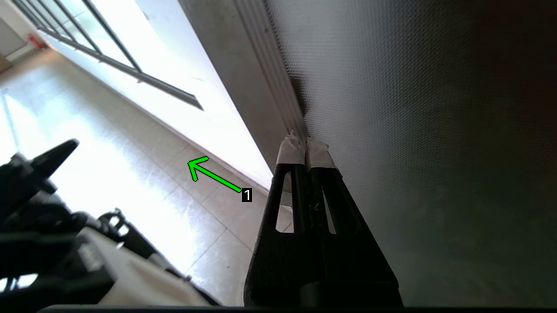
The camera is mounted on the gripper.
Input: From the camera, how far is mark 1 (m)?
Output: Estimated at 2.10 meters.
